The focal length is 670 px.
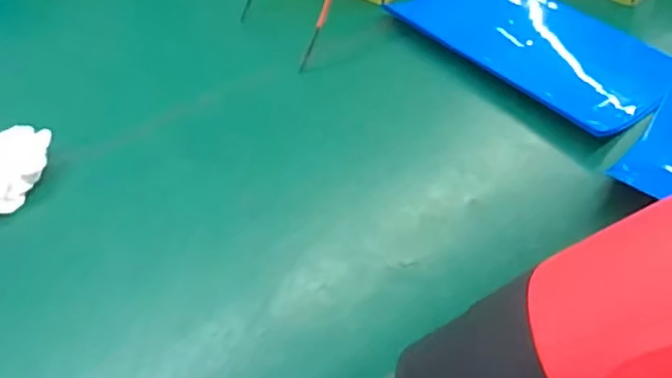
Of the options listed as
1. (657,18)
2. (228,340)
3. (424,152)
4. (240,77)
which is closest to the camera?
(228,340)

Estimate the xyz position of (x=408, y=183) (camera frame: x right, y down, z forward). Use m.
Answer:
(0.063, -0.006, 0.567)

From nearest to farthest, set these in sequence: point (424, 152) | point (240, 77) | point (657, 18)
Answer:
point (424, 152) < point (240, 77) < point (657, 18)

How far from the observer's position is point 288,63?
0.688m

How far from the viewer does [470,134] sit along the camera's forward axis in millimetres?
598

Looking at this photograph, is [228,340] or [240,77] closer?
[228,340]

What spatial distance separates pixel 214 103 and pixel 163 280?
7.85 inches

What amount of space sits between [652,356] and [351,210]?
1.231ft

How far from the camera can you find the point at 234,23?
2.464 ft

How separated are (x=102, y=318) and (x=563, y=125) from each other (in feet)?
1.323

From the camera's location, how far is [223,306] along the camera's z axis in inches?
20.59

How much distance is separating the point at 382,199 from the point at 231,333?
0.156 meters

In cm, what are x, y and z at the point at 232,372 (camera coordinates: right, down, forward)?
(-6.8, 12.1, 48.0)

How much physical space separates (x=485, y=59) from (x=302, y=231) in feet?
1.190

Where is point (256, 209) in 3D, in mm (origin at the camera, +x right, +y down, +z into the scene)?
(-66, 15, 580)

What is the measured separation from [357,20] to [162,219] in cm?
30.1

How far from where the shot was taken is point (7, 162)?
59.1 cm

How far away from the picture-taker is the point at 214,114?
0.658 meters

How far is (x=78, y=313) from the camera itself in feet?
1.726

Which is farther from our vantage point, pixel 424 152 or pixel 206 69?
pixel 206 69

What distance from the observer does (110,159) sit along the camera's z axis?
2.065 feet

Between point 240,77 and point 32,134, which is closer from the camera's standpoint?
point 32,134

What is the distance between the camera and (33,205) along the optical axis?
594 millimetres
